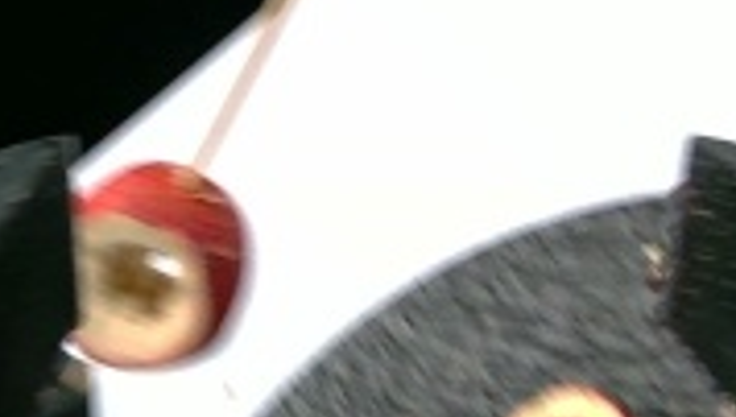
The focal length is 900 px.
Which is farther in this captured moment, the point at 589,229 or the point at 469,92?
the point at 469,92

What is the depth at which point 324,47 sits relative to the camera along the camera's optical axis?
51.5 centimetres

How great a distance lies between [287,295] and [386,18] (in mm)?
228

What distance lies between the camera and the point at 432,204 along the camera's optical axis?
0.332 m

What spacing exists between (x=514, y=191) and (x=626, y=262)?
0.082 metres

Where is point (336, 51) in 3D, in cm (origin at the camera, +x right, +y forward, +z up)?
(-1.8, 50.2, 8.9)

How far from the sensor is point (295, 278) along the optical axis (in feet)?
1.094

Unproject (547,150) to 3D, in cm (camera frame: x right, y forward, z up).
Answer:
(6.3, 32.5, 2.1)

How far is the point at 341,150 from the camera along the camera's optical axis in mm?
400

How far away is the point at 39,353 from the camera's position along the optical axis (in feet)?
0.271

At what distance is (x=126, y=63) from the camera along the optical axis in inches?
55.08

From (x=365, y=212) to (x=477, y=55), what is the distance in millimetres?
108

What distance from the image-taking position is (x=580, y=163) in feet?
1.016

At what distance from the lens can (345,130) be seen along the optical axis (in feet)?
1.361

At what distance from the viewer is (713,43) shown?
1.083 feet

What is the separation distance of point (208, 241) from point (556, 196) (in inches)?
7.55

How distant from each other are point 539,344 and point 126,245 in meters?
0.131

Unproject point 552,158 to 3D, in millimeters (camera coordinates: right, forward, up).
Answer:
(64, 319, 18)

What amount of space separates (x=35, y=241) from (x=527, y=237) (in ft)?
0.615
